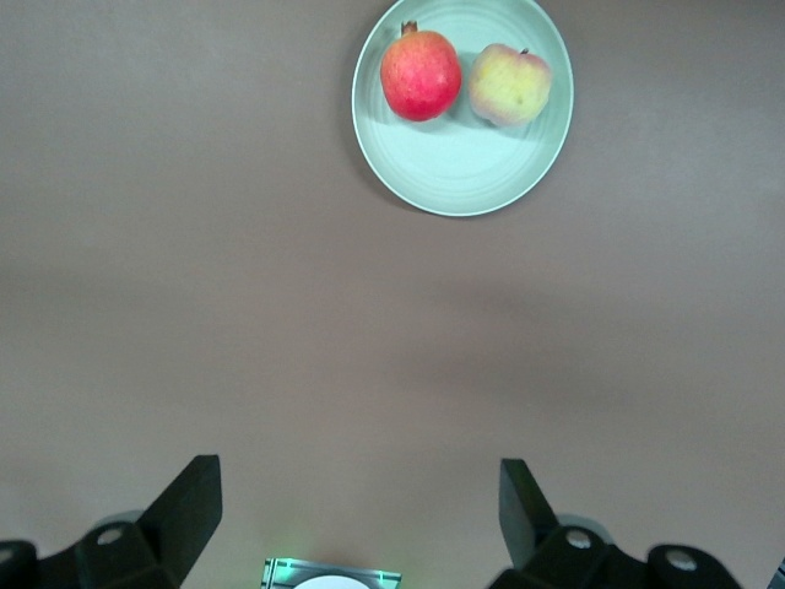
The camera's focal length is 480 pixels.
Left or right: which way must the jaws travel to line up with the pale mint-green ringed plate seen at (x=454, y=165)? For alignment with the pale mint-green ringed plate seen at (x=454, y=165), the direction of travel is right.
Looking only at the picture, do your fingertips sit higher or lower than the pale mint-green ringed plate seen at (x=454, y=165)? The fingertips are lower in the picture.
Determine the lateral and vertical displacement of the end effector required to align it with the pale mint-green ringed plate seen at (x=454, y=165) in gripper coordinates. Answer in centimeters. To line the gripper up with the pale mint-green ringed plate seen at (x=454, y=165) in its own frame, it should move 7.7 centimeters to the right and 16.0 centimeters up.
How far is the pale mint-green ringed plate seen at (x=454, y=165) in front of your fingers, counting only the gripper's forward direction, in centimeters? The axial distance from the jaws to the pale mint-green ringed plate seen at (x=454, y=165) is 36.7 centimeters.
